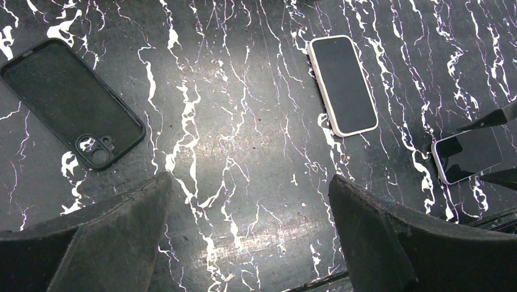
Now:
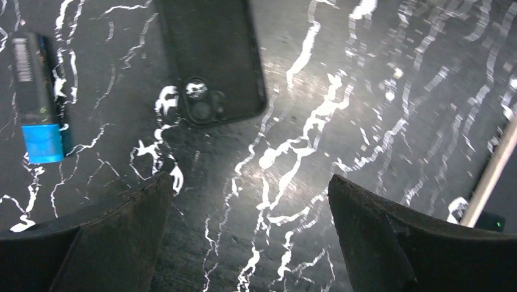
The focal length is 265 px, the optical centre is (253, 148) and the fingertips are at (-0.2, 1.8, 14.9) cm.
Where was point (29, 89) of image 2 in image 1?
out of view
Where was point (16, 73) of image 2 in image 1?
out of view
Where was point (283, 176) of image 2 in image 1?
[190, 168]
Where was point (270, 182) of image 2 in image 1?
[182, 178]
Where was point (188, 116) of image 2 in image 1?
[92, 166]
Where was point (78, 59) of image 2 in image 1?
out of view
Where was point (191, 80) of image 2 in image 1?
[80, 139]
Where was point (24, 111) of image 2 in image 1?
out of view
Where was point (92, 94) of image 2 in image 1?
[3, 192]
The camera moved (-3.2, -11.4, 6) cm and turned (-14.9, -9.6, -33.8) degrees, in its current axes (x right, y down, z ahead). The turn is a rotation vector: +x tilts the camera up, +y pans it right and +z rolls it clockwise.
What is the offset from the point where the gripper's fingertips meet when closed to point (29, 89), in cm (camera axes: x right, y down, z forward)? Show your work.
Same point in image 1: out of view, so can't triangulate
Depth ≈ 20.8 cm
Right of the camera ≈ -17.9 cm
Down from the camera ≈ -4.8 cm
From the fingertips = (right, down, depth) - fingertips = (-17.9, -4.8, 20.8) - (-0.2, 1.8, 14.9) = (-17.7, -6.6, 5.9) cm
Between the fingers? no
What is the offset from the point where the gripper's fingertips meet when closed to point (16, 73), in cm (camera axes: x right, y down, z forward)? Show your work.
Same point in image 1: out of view, so can't triangulate
Depth ≈ 20.7 cm
Right of the camera ≈ -18.8 cm
Down from the camera ≈ -6.0 cm
From the fingertips = (right, down, depth) - fingertips = (-18.8, -6.0, 20.7) - (-0.2, 1.8, 14.9) = (-18.6, -7.8, 5.8) cm
Between the fingers? no
